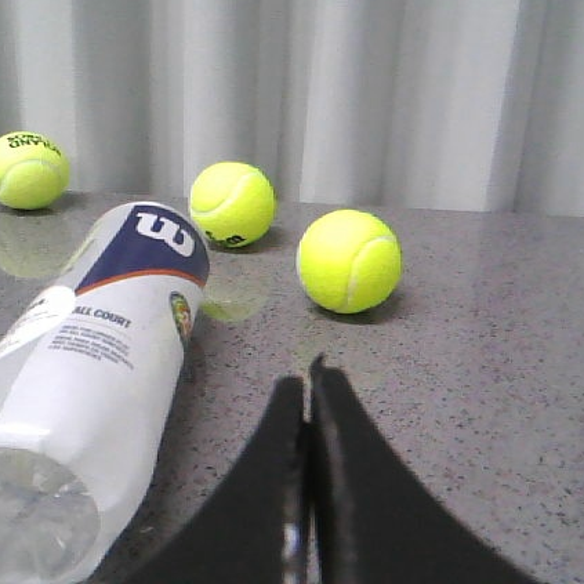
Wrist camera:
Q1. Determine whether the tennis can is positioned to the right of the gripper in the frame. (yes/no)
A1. No

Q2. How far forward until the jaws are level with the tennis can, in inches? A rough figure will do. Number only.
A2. 4

